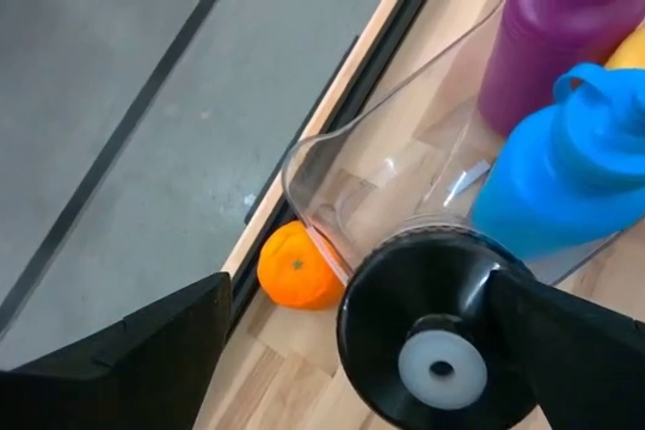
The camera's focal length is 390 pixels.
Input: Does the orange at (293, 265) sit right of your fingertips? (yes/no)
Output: No.
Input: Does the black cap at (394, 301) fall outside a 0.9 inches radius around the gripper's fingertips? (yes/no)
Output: No.
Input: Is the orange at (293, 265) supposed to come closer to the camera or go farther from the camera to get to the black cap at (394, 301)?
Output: Closer.
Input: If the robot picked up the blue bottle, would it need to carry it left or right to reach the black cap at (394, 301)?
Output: Left.
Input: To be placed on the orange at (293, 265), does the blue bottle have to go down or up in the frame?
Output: Down.
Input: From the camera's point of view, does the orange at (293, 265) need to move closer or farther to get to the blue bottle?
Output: Closer.
